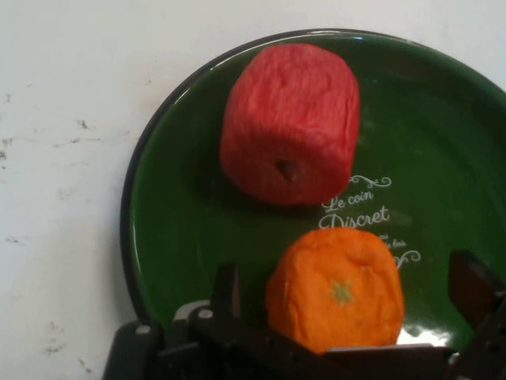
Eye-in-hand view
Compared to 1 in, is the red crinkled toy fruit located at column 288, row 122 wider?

yes

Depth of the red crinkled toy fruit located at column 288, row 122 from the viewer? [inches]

It's about 8.1 in away.

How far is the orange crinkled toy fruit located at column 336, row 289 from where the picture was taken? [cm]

Maybe 18.8 cm.

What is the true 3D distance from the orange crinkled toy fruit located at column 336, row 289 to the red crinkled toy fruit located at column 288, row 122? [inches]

My estimate is 2.9 in.

